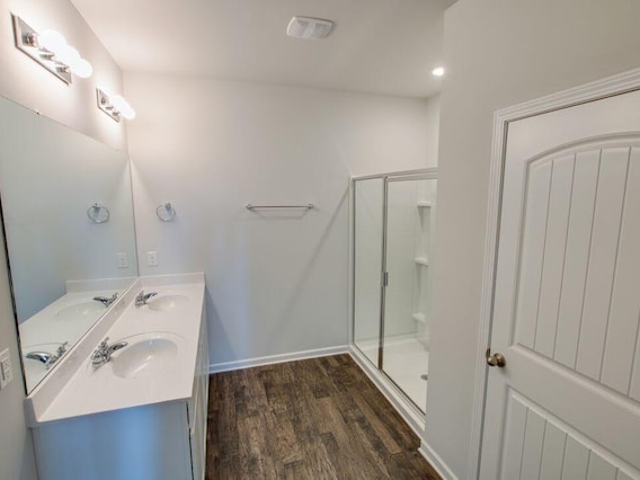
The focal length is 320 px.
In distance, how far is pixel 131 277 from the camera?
8.31 feet

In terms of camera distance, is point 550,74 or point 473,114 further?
point 473,114

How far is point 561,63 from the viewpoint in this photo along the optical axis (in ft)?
3.74

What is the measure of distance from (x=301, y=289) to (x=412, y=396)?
1.36m

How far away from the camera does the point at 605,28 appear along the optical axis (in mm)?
1012

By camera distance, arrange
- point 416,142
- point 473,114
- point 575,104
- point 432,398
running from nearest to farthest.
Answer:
point 575,104, point 473,114, point 432,398, point 416,142

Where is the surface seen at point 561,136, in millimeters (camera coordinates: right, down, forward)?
(865, -369, 1148)

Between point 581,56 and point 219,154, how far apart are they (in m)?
2.51

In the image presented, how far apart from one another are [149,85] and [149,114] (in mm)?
235

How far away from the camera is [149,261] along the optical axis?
9.12ft

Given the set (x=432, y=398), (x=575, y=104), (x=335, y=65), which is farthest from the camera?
(x=335, y=65)

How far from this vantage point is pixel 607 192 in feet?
3.35

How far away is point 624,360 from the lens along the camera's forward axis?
3.28 ft

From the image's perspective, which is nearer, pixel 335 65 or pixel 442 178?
pixel 442 178

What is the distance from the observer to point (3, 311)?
112 cm

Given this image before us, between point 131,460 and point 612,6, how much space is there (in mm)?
2395

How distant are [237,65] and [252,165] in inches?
31.5

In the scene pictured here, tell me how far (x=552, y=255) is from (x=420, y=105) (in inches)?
104

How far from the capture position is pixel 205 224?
2879mm

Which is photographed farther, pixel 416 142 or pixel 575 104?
pixel 416 142

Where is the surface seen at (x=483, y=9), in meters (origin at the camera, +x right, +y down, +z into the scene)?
(0.74, -1.04, 1.45)

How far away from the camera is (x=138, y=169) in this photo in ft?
8.83

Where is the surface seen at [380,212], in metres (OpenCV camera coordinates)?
(0.58, -0.26, 3.06)
